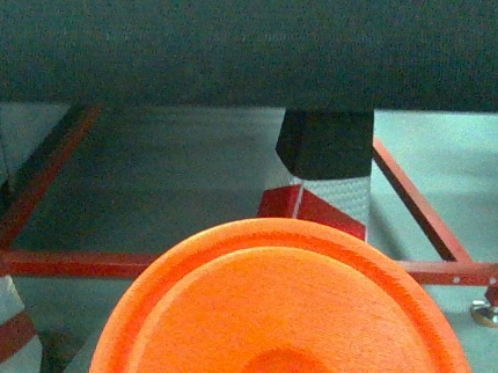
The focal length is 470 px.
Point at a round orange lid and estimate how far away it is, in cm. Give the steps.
Position in the image: (276, 355)
Edge pixels: (96, 352), (461, 352)
Span in pixels = 461 - 96 = 365 px
Real span ≈ 4.9 cm
Distance from the camera = focal length × real span / span in pixels = 470 × 4.9 / 365 = 6.3 cm
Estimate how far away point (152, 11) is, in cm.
19.3
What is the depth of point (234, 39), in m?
0.20
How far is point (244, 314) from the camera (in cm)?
6.2
